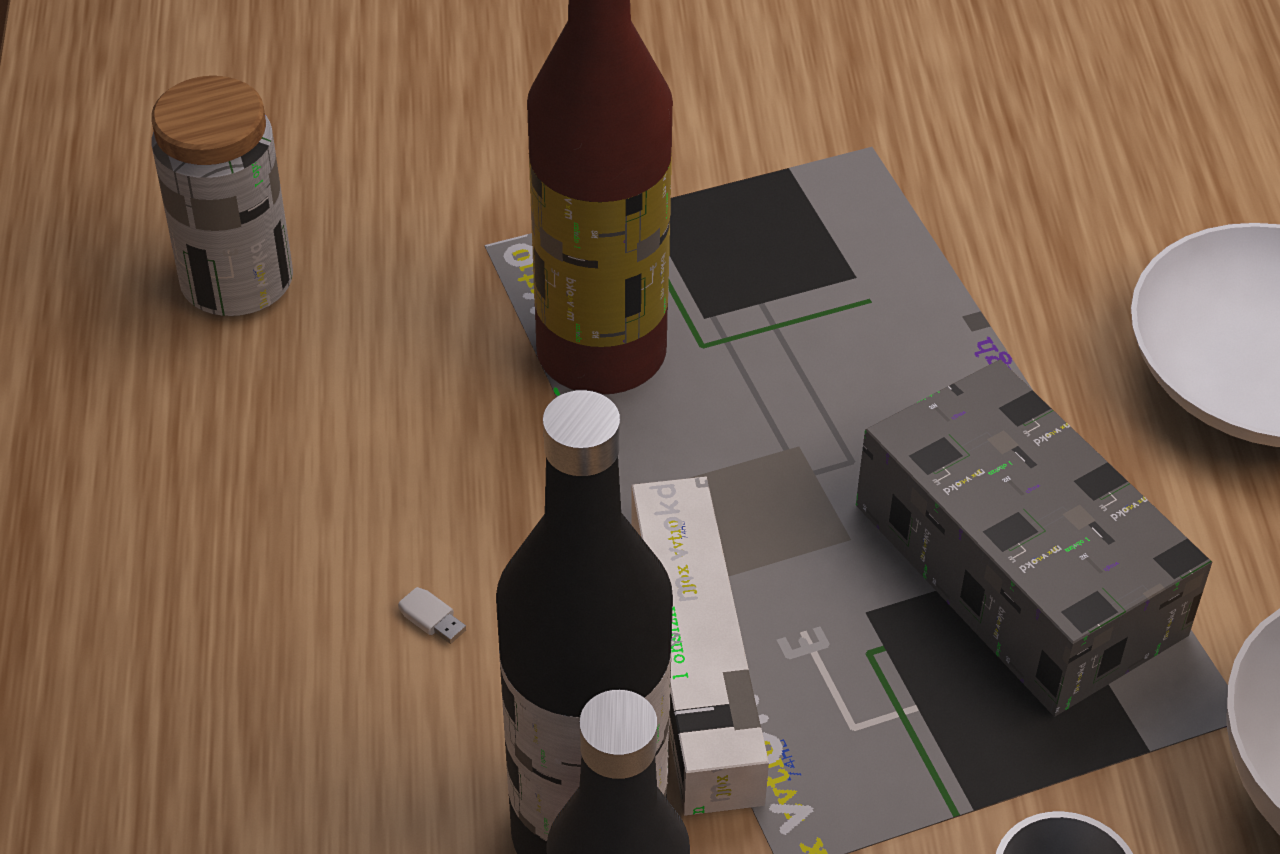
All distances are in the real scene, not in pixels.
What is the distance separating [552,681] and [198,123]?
0.448 meters

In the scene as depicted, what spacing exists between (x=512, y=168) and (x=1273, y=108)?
0.493 meters

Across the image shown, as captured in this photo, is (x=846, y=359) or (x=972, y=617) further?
(x=846, y=359)

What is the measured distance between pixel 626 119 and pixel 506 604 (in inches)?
12.07

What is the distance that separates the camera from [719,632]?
1.149 m

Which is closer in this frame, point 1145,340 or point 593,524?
point 593,524

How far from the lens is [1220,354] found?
4.358ft

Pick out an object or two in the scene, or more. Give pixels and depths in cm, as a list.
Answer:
- bottle (577, 617): 94.6 cm
- plug (431, 615): 119.6 cm

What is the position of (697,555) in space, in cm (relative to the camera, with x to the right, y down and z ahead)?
(3.0, 6.6, 118.1)

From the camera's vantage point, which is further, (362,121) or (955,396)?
(362,121)

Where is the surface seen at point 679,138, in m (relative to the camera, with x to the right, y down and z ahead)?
(0.025, -0.183, 1.454)

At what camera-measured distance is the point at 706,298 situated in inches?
53.49

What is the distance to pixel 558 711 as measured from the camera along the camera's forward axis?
3.226ft

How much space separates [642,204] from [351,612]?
10.39 inches

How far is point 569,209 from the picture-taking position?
1.203 meters

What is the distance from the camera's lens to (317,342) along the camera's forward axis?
1.334 metres

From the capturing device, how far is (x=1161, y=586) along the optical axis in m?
1.139

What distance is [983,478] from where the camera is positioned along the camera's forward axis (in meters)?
1.184
